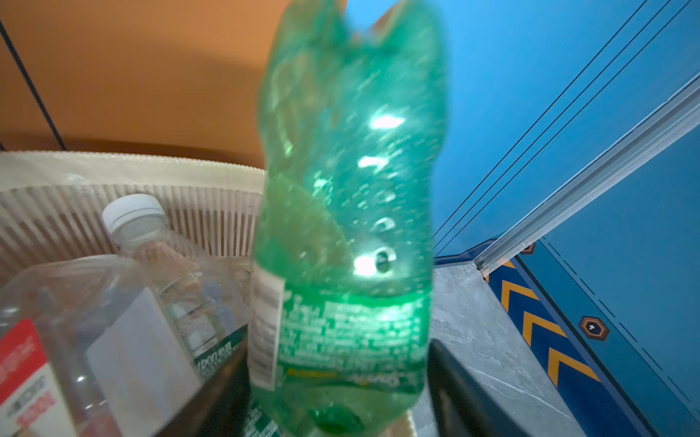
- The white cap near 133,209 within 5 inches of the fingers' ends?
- Nope
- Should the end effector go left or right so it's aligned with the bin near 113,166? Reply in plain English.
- To center on the bin near 113,166, the arm must translate left.
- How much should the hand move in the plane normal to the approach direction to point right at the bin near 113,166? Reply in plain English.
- The in-plane displacement from the gripper axis to the bin near 113,166 amounts to 142 millimetres to the left and 43 millimetres up.
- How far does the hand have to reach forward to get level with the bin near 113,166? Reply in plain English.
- Along the gripper's pointing direction, the bin near 113,166 lies ahead of the fingertips by 92 millimetres.
